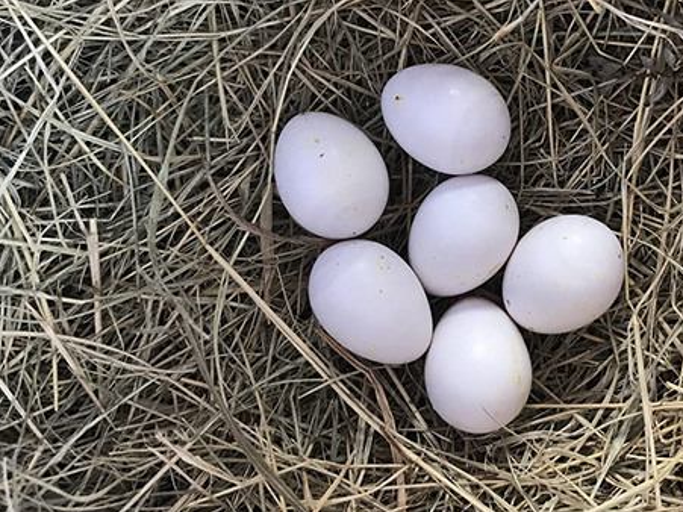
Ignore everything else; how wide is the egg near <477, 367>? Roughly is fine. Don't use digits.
Four centimetres

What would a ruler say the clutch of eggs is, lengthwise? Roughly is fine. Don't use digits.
Fourteen centimetres

